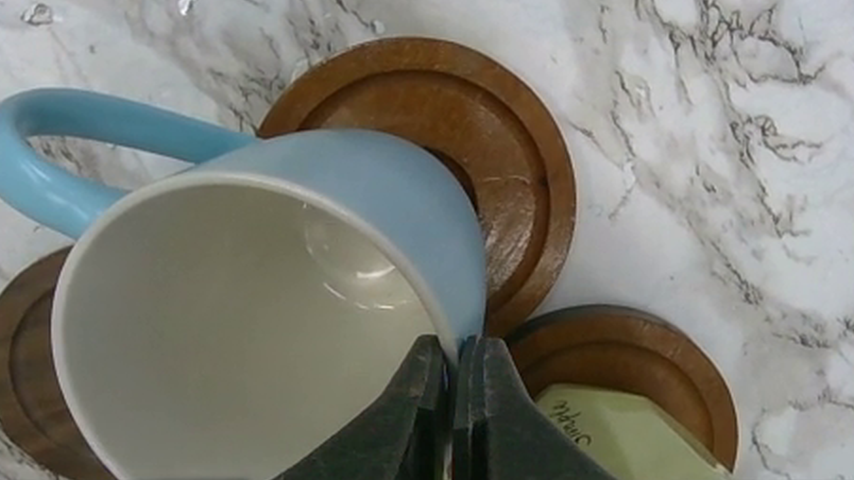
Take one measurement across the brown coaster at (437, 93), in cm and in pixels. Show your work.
Physical size ≈ 9.9 cm
Edges: (333, 58), (564, 257)
Size in the image = sqrt((564 - 333)^2 + (257 - 58)^2) = 305 px
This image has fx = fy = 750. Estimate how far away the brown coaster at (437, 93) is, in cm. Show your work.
Depth = focal length * physical size / size in the image = 750 * 9.9 / 305 = 24.3 cm
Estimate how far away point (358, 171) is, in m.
0.152
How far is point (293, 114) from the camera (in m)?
0.235
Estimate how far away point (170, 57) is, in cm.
23.5
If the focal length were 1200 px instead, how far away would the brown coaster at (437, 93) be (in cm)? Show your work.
Depth = focal length * physical size / size in the image = 1200 * 9.9 / 305 = 39.0 cm
